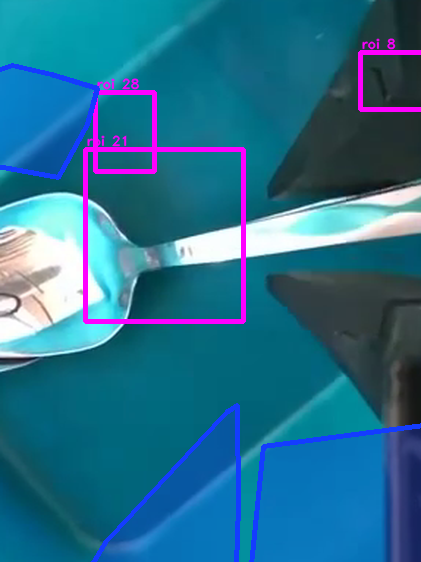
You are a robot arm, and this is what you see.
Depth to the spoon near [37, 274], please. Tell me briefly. The spoon near [37, 274] sits about 0.107m away.
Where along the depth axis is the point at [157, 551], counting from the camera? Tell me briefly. Depth: 0.133m.
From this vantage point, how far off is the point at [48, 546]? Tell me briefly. Somewhere near 0.126m.
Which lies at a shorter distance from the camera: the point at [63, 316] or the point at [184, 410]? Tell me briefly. The closer one is the point at [63, 316].
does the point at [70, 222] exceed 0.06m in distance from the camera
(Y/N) Y
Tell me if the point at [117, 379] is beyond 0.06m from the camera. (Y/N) Y
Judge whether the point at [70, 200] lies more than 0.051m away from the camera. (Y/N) Y
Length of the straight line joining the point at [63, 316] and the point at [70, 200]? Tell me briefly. Around 0.027m.
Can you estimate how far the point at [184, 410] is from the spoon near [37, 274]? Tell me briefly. 0.057m or so.
